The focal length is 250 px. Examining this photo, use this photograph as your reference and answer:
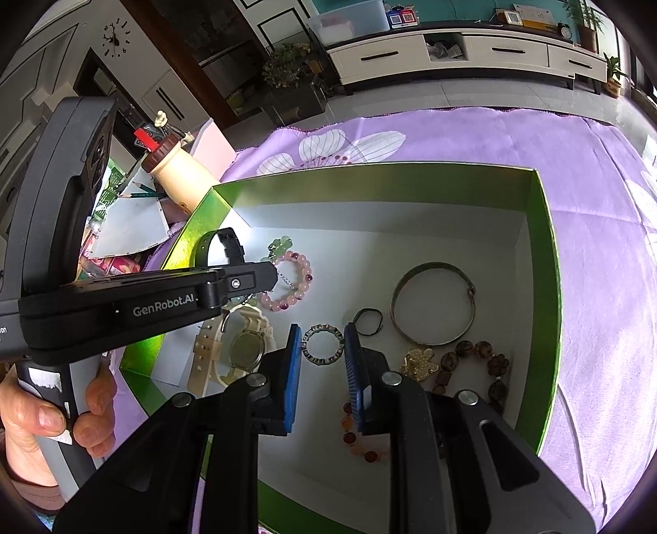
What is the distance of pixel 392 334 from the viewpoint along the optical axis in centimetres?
16.1

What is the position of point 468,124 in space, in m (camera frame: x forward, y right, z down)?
(0.239, 0.178, -0.176)

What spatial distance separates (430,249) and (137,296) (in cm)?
18.1

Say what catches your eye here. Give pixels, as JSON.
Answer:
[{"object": "small metal ring", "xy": [322, 344]}]

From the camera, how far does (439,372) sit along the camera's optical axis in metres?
0.13

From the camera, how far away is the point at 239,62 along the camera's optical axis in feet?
7.56

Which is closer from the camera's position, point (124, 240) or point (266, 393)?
point (266, 393)

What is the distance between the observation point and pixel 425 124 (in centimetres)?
26.8

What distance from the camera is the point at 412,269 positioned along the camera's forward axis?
17.5 cm

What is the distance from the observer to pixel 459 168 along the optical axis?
121 millimetres

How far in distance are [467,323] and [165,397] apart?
0.802 ft

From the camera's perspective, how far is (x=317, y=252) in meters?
0.22

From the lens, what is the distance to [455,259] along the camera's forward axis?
166 mm

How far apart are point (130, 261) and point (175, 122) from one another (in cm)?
266.1

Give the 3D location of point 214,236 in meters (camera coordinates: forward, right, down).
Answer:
(0.218, -0.103, -0.029)

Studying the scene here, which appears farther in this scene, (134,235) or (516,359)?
(134,235)

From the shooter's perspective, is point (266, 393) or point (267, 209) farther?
point (267, 209)

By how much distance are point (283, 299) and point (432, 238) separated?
131 millimetres
